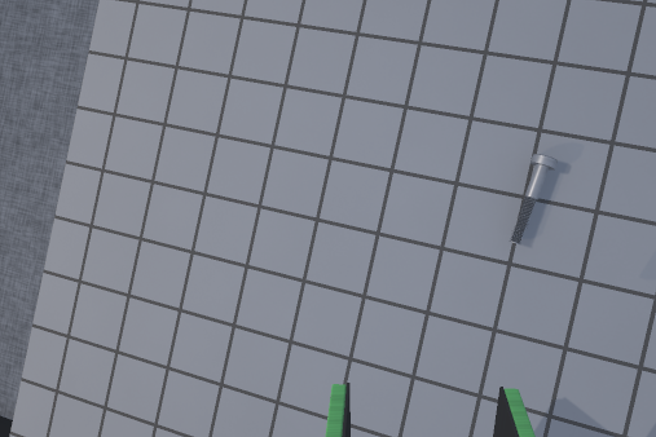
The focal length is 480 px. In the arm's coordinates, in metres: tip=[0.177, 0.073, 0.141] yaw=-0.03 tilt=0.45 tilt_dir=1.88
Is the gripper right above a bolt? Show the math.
Bolt: at (532, 193)
Spot straight below the gripper: (433, 349)
Error right in the picture ≈ 0.029 m
Error up in the picture ≈ 0.051 m
Picture right, in the arm's axes = (cos(yaw), sin(yaw)) = (cos(-0.03), sin(-0.03)) = (1.000, -0.030)
Picture up, in the arm's axes = (-sin(yaw), cos(yaw)) = (0.030, 1.000)
Move = error right * picture right + error up * picture up = 0.029 * (1.000, -0.030) + 0.051 * (0.030, 1.000) = (0.031, 0.050) m
New position = tip + move = (0.177, 0.073) + (0.031, 0.050) = (0.208, 0.123) m
Length of the move = sqrt(0.031^2 + 0.050^2) = 0.059 m
Lined up (within 0.02 m)? 0.059 >= 0.02, so no
